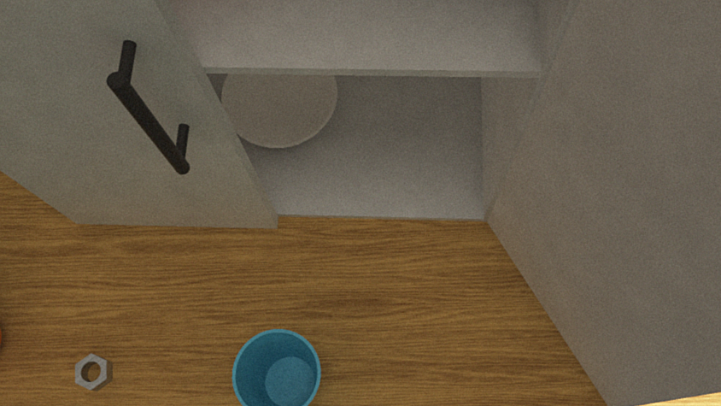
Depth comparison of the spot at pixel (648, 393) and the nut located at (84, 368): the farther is the nut located at (84, 368).
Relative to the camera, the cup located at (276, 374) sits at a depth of 714 millimetres.
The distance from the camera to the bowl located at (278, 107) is 805 millimetres.
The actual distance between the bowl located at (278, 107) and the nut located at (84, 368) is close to 349 millimetres.
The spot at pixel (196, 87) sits 466 millimetres from the camera.
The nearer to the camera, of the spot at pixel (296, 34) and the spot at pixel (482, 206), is the spot at pixel (296, 34).
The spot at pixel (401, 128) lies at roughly 794 millimetres from the camera.
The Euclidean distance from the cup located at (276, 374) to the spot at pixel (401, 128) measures 303 millimetres.
